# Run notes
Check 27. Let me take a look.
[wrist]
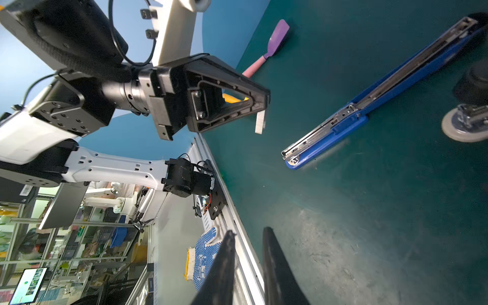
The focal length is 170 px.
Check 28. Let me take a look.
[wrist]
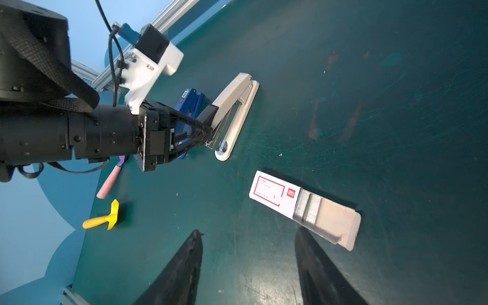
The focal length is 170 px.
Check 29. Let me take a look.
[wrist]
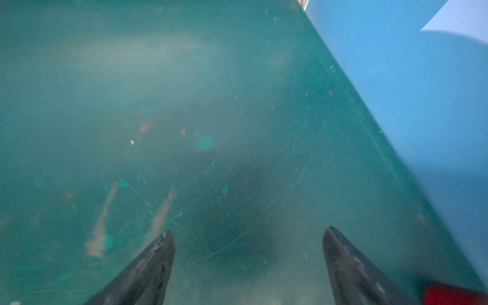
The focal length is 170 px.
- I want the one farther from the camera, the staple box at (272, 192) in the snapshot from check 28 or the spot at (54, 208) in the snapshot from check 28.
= spot at (54, 208) in the snapshot from check 28
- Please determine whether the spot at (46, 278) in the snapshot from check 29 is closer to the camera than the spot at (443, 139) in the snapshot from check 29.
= yes
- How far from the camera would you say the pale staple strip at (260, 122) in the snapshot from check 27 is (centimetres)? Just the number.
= 17.6
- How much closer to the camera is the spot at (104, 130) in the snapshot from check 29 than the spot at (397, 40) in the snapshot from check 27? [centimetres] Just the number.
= 7.7
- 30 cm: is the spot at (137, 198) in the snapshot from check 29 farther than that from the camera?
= no
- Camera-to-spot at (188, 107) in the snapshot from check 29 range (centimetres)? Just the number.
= 21.0
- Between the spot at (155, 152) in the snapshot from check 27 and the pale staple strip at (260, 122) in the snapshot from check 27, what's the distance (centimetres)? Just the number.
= 71.4
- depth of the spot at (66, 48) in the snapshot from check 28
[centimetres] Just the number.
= 14.5
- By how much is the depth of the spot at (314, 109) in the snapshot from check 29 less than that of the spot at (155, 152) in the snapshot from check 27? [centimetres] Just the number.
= 51.8
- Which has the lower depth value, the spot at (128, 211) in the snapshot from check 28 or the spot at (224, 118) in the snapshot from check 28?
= spot at (224, 118) in the snapshot from check 28
